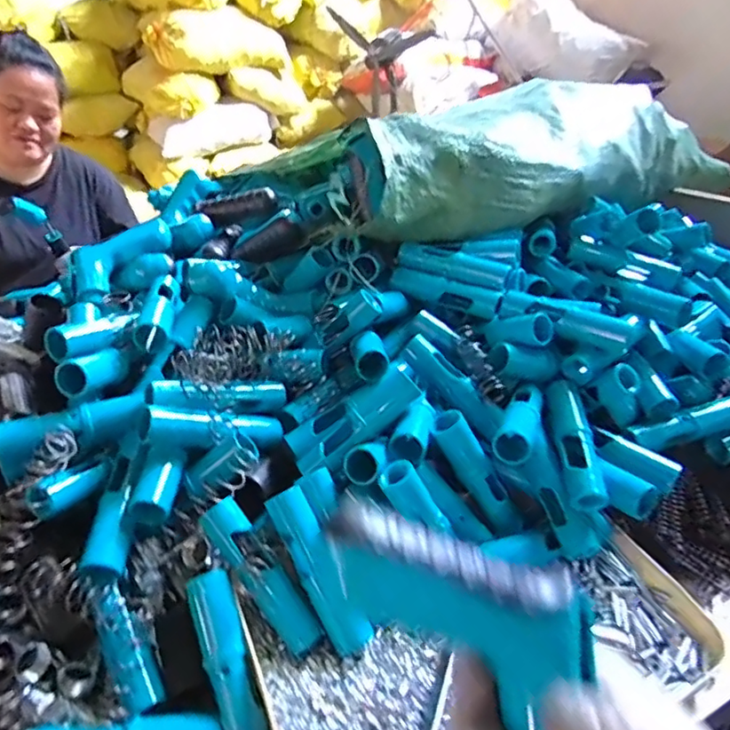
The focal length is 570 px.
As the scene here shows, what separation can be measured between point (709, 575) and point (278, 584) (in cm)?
38.5

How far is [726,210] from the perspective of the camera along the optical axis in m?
0.957

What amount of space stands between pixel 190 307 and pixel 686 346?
0.496m

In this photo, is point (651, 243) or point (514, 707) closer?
point (514, 707)

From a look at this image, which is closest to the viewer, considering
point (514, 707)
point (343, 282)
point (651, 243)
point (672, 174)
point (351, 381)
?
point (514, 707)

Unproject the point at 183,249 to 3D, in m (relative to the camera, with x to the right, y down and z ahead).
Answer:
(-0.226, -0.144, 0.714)

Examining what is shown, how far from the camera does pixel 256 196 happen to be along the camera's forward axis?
0.701 metres

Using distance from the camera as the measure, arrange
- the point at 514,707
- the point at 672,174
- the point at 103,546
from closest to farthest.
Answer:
the point at 514,707, the point at 103,546, the point at 672,174

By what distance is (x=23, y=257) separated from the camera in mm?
1349

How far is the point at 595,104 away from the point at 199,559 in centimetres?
79.2

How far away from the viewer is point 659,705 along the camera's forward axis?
0.792 ft

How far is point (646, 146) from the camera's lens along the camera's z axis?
2.750ft

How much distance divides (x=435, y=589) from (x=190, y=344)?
394 mm

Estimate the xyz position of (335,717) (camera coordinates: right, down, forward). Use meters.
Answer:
(-0.019, 0.228, 0.371)

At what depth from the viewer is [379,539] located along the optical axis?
0.216m

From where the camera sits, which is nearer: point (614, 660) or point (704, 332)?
point (614, 660)

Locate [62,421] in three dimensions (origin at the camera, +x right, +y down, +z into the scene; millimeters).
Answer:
(-244, 45, 461)

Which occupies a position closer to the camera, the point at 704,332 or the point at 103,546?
the point at 103,546

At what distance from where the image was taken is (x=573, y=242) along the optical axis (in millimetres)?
678

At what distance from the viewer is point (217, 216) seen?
0.709m

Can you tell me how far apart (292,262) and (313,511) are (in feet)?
0.969

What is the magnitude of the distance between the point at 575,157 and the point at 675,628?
51.0 centimetres

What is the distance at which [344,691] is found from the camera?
38.7cm
